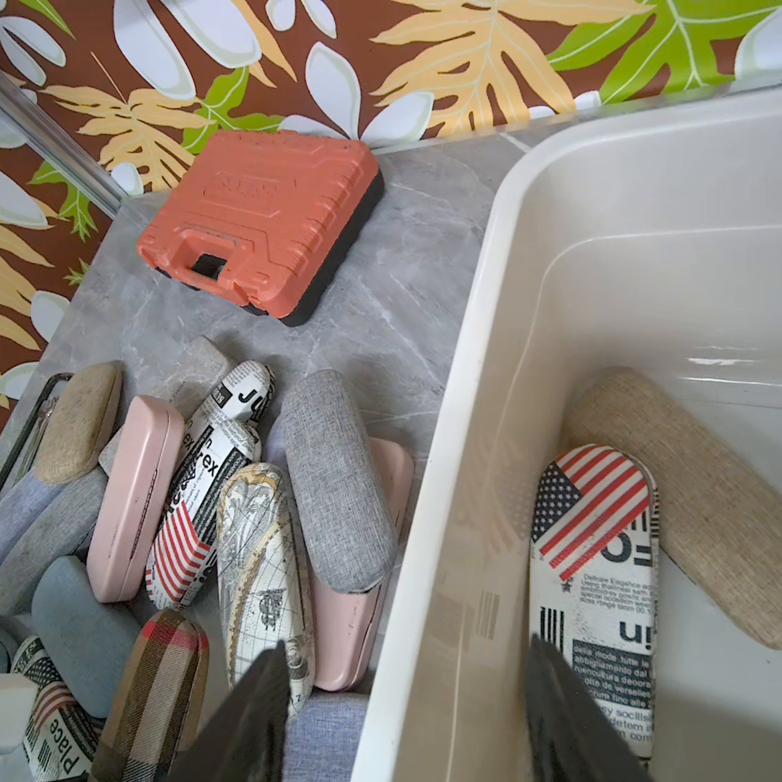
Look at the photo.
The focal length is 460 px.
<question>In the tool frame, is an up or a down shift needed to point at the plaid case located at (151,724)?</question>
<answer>down</answer>
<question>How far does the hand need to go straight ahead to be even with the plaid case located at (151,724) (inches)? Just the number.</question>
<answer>4.8</answer>
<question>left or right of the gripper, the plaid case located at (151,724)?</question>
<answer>left</answer>
